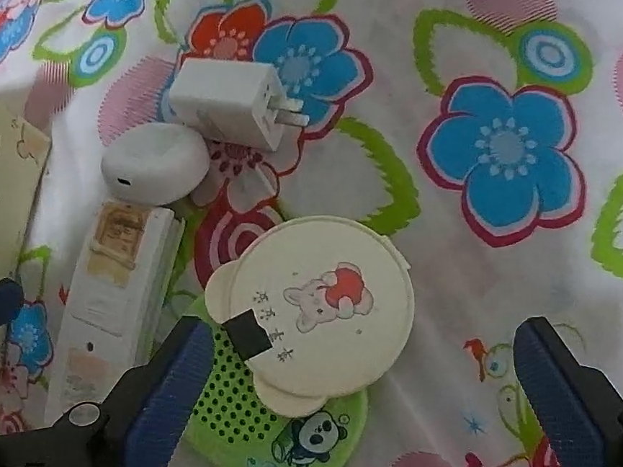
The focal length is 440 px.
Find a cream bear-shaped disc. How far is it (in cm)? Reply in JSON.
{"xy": [323, 296], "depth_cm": 16.8}
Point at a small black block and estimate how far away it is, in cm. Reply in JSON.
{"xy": [246, 331], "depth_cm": 16.1}
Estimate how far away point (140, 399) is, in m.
0.076
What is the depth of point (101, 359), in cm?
16.1
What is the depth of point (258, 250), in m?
0.177
